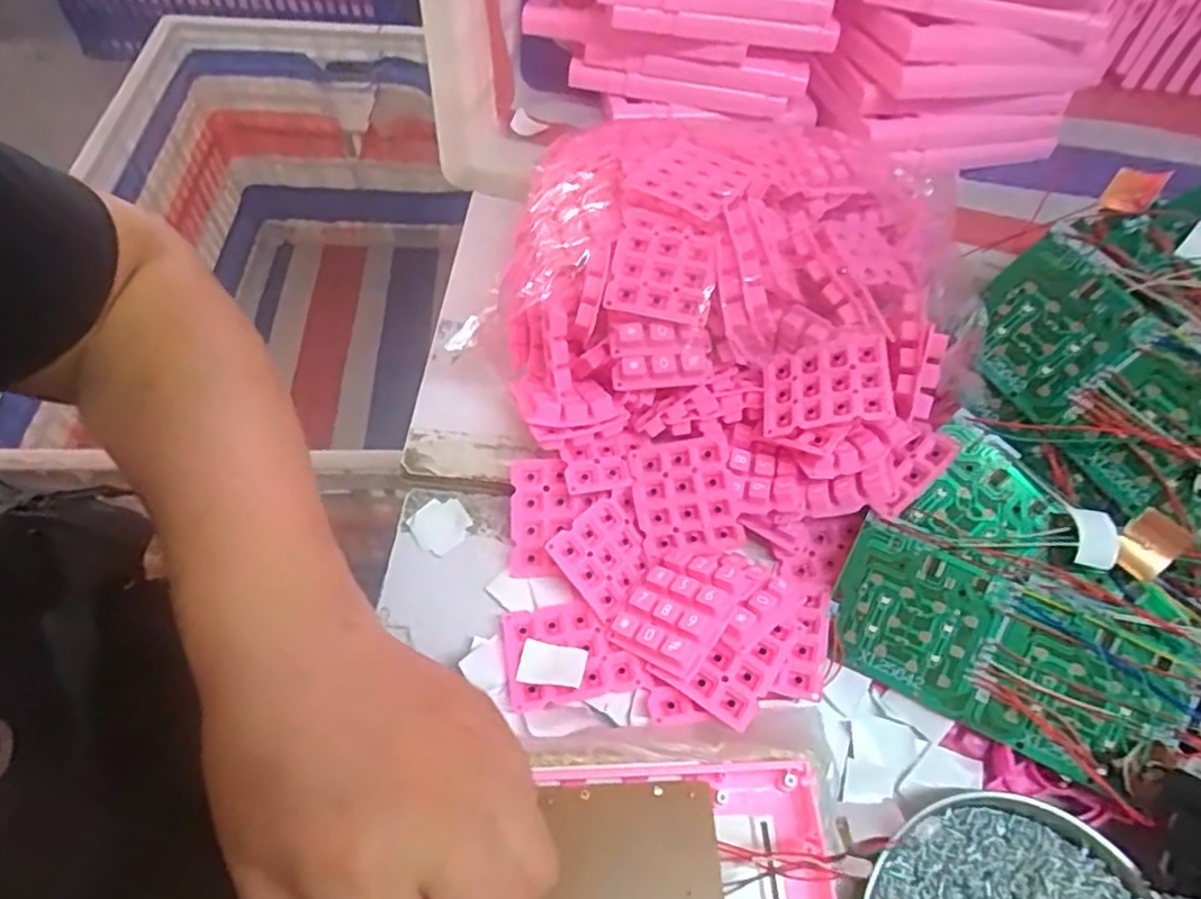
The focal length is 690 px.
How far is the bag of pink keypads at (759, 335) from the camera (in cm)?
37.5
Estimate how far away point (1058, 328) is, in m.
0.34
